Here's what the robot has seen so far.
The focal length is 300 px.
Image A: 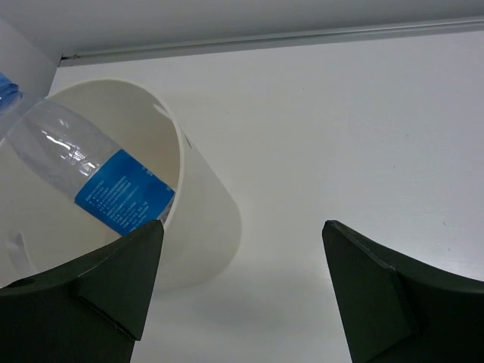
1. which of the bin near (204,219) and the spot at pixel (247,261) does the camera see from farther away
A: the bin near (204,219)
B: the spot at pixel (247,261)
B
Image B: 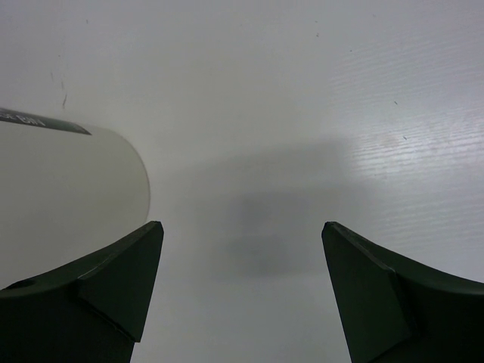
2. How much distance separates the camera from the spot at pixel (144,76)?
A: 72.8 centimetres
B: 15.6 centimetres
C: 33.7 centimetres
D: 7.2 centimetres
C
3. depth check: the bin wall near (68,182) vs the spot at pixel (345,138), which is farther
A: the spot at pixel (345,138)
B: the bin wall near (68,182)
A
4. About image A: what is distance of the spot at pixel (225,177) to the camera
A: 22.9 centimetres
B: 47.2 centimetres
B
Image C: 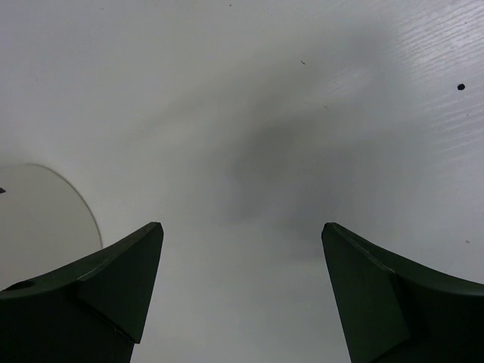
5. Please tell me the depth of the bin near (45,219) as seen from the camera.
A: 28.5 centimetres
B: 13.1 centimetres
A
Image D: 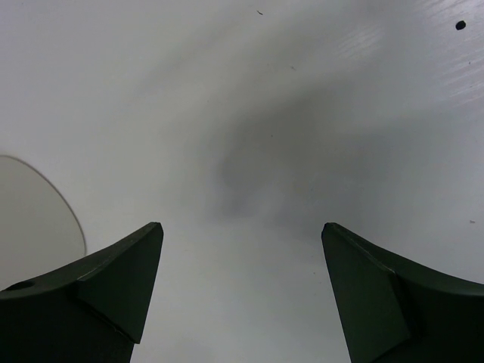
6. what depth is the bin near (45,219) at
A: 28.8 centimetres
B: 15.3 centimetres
A
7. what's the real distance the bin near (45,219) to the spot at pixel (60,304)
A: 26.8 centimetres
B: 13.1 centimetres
A
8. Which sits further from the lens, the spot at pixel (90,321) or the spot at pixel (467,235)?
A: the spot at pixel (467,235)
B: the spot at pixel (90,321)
A
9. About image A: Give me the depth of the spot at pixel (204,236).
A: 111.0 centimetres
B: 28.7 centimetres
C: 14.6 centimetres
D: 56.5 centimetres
B
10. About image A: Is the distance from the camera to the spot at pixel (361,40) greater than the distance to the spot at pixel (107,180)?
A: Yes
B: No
A
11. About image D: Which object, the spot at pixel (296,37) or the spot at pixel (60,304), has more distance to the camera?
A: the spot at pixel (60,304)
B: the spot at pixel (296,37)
B
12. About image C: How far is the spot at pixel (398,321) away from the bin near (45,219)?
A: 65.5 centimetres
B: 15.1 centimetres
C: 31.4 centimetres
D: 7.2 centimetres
C
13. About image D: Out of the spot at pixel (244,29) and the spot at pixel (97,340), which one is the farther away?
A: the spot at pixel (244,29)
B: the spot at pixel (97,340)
A
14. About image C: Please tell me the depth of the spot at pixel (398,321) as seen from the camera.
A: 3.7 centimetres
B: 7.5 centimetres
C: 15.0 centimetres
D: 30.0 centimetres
B
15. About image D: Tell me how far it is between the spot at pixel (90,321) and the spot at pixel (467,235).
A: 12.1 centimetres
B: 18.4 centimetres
B
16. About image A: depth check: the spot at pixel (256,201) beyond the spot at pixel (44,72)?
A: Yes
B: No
B
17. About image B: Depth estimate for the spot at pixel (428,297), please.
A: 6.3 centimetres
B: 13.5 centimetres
A
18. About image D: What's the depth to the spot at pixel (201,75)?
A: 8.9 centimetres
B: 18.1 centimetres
B
